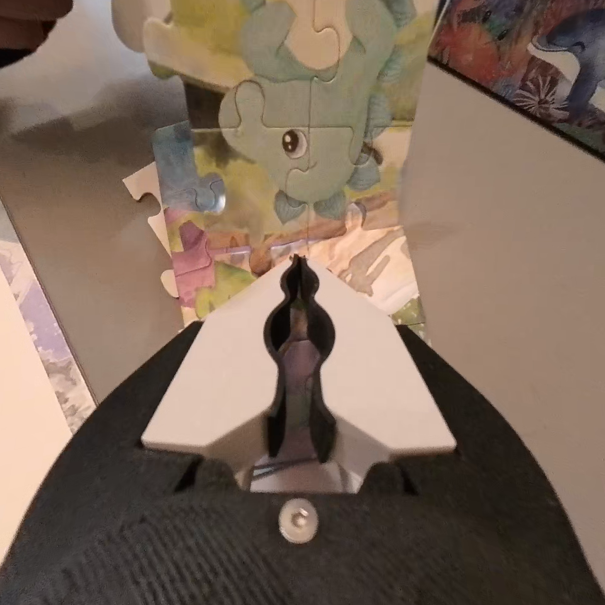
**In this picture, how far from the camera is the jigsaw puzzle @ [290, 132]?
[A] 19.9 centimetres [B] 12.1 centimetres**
B

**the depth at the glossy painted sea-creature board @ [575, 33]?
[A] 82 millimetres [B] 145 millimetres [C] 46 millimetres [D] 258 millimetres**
B

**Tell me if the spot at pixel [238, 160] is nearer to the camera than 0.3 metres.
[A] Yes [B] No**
A

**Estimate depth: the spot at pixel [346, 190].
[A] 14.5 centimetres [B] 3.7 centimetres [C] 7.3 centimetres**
A

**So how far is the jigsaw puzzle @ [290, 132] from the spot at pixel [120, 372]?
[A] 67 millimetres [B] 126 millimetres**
B

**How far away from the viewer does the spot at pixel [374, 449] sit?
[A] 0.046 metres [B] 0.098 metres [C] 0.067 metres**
C

